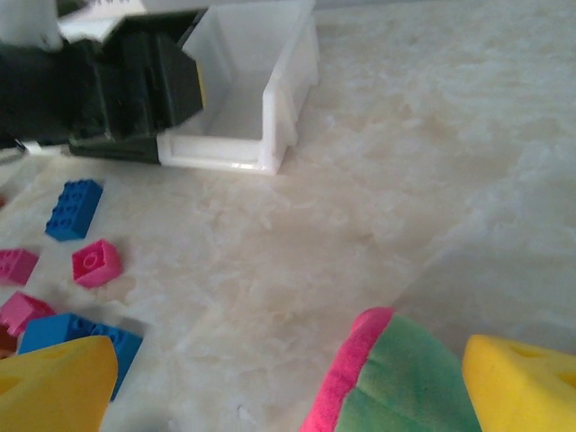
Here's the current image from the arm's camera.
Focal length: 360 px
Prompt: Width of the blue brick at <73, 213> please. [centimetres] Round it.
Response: About 4 cm

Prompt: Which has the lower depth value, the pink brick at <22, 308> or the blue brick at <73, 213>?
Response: The pink brick

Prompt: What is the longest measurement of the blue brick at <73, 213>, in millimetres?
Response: About 65 mm

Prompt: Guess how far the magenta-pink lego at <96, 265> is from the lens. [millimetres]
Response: About 305 mm

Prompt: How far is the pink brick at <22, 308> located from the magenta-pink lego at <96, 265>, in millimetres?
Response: About 62 mm

